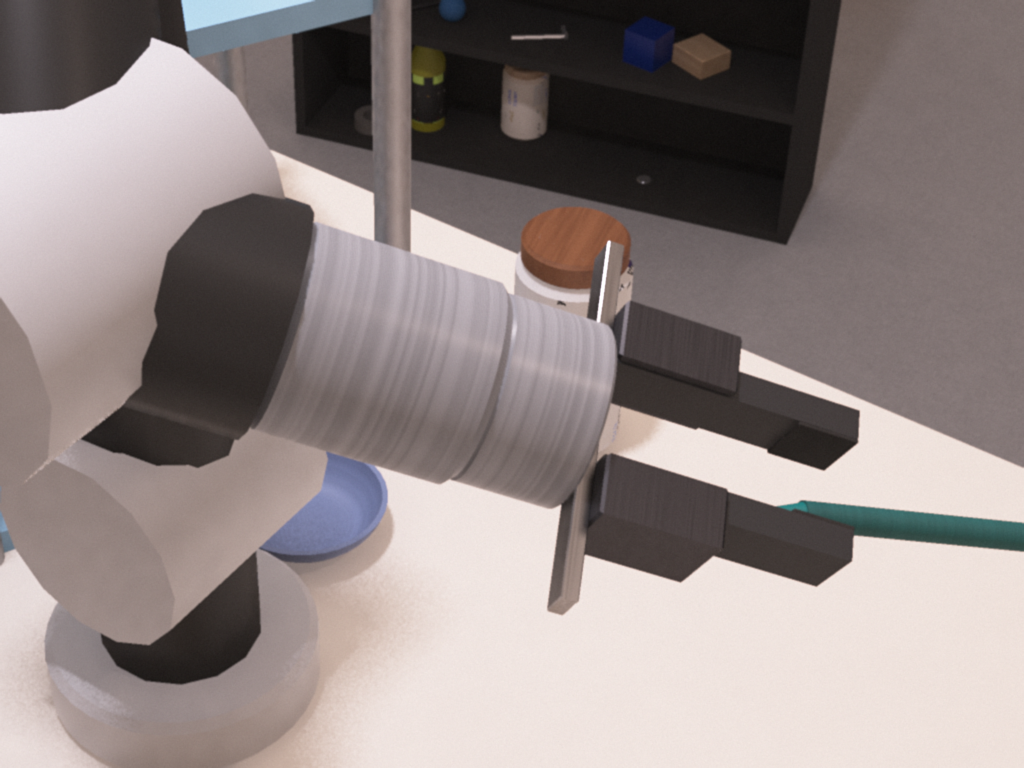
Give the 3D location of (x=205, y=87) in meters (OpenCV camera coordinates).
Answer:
(-0.091, -0.088, 0.576)

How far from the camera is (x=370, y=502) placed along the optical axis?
1.023m

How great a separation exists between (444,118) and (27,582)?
2.116m

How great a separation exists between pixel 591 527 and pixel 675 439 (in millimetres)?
494

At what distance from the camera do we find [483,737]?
917mm

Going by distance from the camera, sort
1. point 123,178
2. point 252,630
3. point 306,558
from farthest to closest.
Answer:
point 306,558, point 252,630, point 123,178

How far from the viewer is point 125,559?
81.2 centimetres

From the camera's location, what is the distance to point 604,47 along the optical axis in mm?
2837

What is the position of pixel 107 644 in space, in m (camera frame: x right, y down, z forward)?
(-0.188, 0.121, 0.900)

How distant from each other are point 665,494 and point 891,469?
50.1 cm

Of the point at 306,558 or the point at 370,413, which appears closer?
the point at 370,413

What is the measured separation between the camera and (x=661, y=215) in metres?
2.887

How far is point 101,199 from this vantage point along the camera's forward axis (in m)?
0.538

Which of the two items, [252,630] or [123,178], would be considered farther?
[252,630]

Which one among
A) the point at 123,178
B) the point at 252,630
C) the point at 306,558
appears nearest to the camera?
the point at 123,178

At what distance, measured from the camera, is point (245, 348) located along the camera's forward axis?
1.835ft

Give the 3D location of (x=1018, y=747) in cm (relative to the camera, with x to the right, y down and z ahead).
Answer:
(24.2, 17.4, 92.4)

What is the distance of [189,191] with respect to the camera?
0.559 meters

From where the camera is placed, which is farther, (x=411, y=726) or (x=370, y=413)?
(x=411, y=726)

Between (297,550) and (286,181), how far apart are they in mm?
354

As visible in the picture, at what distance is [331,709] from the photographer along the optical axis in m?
0.928

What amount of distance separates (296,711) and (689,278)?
6.288ft

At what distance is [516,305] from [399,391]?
5.0 cm
